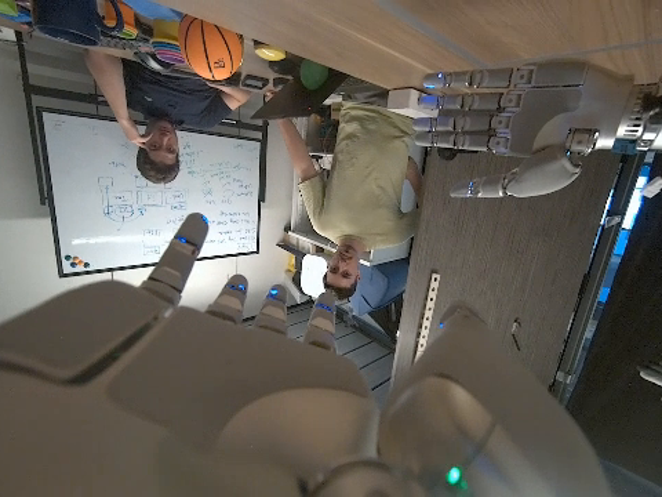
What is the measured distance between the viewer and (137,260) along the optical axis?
1864 mm

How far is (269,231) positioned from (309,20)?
229.0cm

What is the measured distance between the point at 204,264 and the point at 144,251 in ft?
1.798

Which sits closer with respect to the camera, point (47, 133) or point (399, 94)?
point (399, 94)

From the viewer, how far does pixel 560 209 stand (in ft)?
5.489

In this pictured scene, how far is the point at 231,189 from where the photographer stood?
6.948 feet

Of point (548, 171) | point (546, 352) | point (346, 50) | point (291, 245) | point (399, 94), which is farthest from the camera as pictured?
point (291, 245)

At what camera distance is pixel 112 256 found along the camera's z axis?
177.5 centimetres

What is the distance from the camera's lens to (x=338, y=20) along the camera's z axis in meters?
0.444

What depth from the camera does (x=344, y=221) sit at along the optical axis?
4.830ft

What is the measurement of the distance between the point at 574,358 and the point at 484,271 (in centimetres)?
117.0

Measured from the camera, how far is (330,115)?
236.7cm

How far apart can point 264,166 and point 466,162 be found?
4.552 feet

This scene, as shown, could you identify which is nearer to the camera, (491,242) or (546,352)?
(491,242)

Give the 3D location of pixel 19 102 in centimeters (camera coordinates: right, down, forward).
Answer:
(-160.9, -69.4, 158.6)

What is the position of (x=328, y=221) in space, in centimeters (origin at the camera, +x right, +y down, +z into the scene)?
(-1.2, -12.1, 150.0)

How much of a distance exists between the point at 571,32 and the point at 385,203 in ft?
3.454

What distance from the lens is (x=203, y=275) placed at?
2.405 m

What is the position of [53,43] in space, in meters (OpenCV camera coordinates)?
(-1.415, -0.962, 1.568)

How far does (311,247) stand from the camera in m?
2.584

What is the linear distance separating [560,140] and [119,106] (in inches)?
58.51

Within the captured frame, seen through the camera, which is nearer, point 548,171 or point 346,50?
point 548,171

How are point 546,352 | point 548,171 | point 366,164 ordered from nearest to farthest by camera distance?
point 548,171, point 366,164, point 546,352
